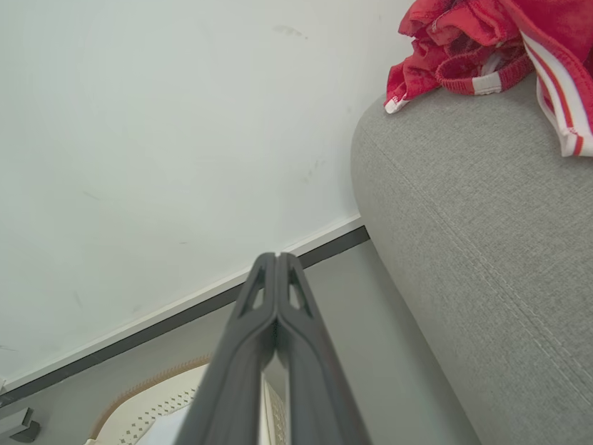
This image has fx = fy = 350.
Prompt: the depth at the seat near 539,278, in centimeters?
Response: The seat near 539,278 sits about 20.0 centimeters away.

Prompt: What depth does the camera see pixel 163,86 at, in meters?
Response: It's 0.531 meters away.

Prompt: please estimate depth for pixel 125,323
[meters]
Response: About 0.783 meters.

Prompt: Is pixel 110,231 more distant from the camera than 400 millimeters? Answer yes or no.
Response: Yes.

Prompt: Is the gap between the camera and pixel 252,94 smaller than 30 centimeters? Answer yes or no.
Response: No.

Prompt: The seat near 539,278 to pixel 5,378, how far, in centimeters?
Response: Straight line: 115.8 centimeters.

